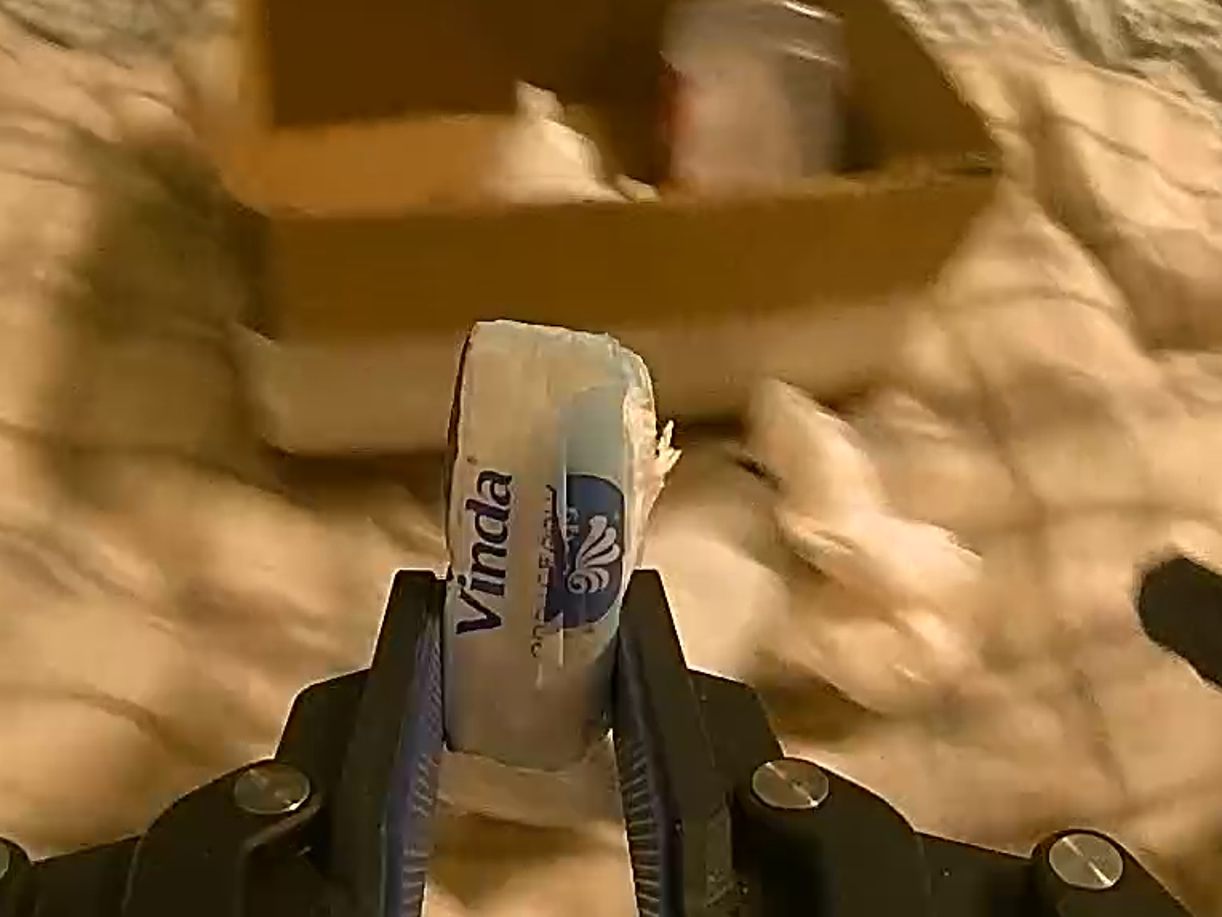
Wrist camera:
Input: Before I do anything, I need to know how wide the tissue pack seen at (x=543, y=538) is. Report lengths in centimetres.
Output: 2.1 cm
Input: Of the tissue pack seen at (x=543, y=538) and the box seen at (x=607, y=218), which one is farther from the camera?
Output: The box
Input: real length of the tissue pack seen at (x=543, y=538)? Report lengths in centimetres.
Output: 4.9 cm
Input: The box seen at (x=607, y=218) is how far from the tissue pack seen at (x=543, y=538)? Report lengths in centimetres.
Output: 14.0 cm
